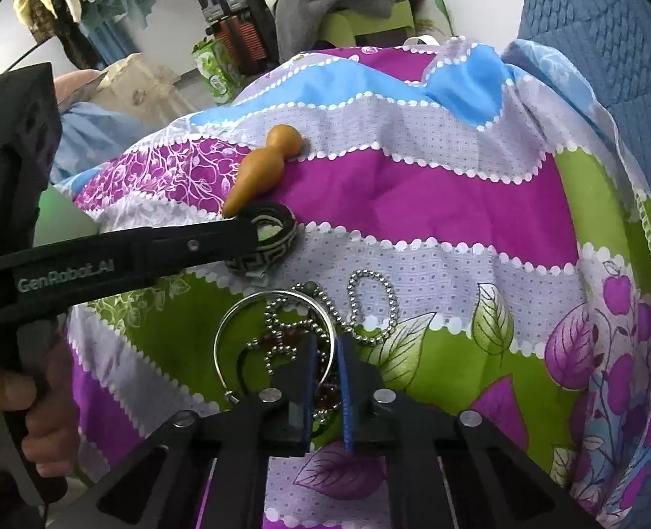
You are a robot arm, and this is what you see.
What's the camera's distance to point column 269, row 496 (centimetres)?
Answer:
From the lens, point column 269, row 496 is about 9.3 cm away.
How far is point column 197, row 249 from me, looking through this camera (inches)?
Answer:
The depth of point column 197, row 249 is 4.4 in.
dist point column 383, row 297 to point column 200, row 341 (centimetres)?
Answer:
Point column 383, row 297 and point column 200, row 341 sit about 10.1 cm from each other.
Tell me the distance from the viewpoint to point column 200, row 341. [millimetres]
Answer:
Measured from the camera, point column 200, row 341 is 140 mm away.
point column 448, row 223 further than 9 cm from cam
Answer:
yes
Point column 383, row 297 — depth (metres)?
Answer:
The camera is separated from point column 383, row 297 by 0.138 m.
